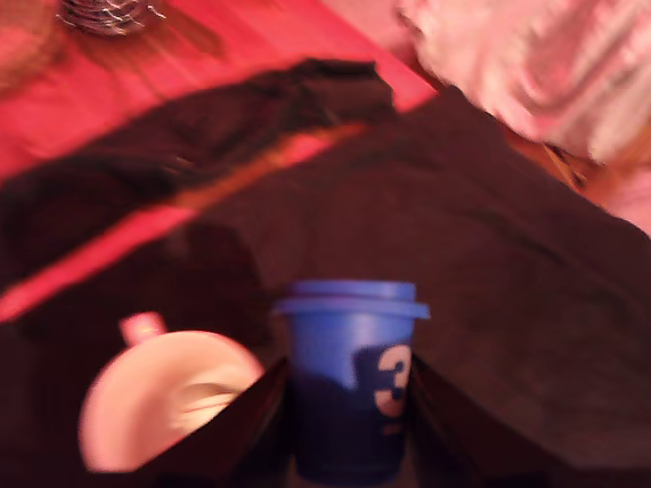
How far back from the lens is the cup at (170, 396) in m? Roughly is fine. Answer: 0.28
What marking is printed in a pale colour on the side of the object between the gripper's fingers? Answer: the number 3
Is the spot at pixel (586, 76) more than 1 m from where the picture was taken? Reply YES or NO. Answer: NO.
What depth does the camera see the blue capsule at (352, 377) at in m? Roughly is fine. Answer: 0.10
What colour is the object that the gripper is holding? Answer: Blue
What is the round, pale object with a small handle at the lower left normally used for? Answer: It is normally used for holding a drink.
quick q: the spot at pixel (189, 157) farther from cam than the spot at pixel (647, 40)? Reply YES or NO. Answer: NO.
